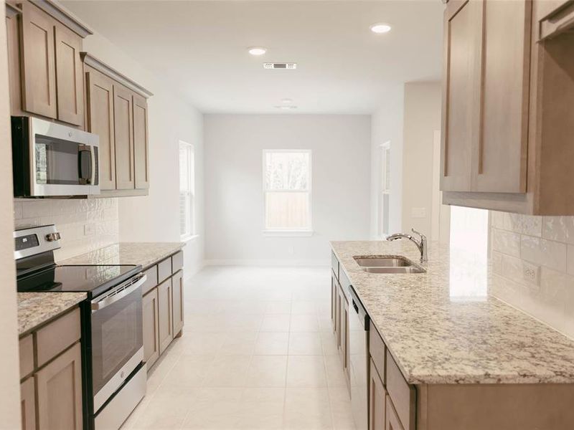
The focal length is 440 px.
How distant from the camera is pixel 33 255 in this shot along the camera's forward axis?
105 inches

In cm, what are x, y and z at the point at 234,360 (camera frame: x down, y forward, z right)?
(121, 368, -43)

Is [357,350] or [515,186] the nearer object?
[515,186]

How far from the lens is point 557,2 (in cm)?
108

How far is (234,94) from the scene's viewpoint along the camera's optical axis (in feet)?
20.3

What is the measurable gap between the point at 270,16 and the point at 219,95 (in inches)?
119

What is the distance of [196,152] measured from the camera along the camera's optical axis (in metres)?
7.40

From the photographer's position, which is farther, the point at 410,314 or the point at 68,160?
the point at 68,160

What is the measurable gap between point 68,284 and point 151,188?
2857 millimetres

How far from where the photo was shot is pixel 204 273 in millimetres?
7342

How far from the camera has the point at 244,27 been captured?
362cm

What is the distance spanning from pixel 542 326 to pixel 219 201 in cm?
679

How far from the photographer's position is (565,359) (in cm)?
133

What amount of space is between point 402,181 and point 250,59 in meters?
2.44

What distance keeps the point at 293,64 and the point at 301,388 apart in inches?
127

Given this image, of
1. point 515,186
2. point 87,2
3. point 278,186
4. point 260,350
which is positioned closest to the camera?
point 515,186

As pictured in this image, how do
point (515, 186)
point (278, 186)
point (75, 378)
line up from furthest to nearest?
point (278, 186)
point (75, 378)
point (515, 186)

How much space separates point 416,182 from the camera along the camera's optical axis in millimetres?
5585

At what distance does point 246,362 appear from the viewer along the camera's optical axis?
143 inches

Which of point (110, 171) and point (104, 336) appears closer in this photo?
point (104, 336)

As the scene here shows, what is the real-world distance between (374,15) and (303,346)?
2.83m

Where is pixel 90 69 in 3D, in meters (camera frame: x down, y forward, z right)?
(-0.96, 2.95, -1.29)

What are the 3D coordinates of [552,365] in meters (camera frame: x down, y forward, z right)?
(0.44, 1.28, 0.78)
